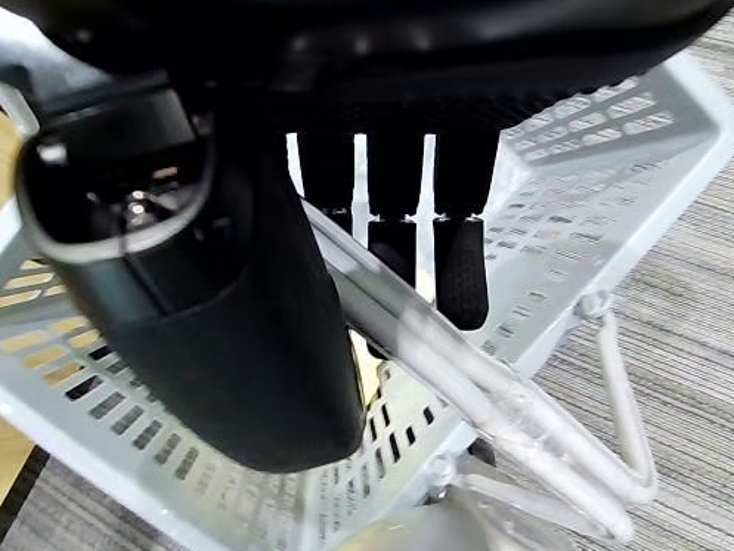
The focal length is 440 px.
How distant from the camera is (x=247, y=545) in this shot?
259 mm

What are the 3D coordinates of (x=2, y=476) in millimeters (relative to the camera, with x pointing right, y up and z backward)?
(-472, -260, -578)

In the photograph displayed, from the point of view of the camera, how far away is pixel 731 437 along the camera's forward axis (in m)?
0.538

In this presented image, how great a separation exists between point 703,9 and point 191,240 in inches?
2.62

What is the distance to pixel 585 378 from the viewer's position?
0.581 metres

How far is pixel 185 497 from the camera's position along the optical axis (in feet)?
0.865

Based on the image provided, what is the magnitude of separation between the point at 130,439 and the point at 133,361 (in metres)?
0.253

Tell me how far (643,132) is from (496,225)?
5.44 inches

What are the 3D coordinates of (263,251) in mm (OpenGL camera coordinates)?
(-14, 3, -62)

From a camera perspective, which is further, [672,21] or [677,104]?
[677,104]

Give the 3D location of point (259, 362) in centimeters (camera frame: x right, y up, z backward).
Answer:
(-1.7, -1.4, -7.0)

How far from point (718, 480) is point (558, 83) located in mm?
663

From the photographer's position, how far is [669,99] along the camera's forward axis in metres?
0.272

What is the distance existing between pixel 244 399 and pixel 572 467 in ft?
0.305

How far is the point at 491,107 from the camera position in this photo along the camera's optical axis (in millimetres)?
74

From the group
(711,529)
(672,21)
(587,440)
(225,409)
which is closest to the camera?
(672,21)

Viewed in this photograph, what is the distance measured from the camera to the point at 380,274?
107 millimetres

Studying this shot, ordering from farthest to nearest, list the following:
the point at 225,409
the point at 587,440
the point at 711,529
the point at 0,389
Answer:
the point at 711,529, the point at 0,389, the point at 587,440, the point at 225,409

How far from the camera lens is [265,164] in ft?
0.208

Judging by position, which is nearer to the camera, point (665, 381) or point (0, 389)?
point (0, 389)

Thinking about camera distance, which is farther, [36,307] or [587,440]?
[36,307]

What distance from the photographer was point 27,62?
0.173ft

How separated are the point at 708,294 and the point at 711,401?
0.136 m
